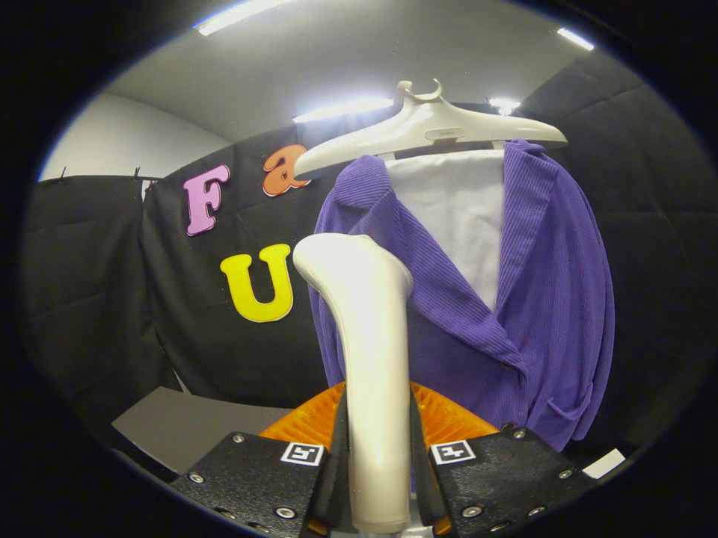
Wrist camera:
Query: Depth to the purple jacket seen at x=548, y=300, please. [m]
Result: around 0.197 m
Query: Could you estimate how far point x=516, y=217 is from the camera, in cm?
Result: around 19.9 cm
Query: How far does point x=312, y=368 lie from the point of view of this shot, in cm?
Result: around 85.8 cm
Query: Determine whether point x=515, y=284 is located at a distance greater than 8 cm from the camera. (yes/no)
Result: yes
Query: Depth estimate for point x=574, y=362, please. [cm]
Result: around 18.2 cm
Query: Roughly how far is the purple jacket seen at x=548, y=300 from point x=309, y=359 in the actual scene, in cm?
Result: around 84.6 cm
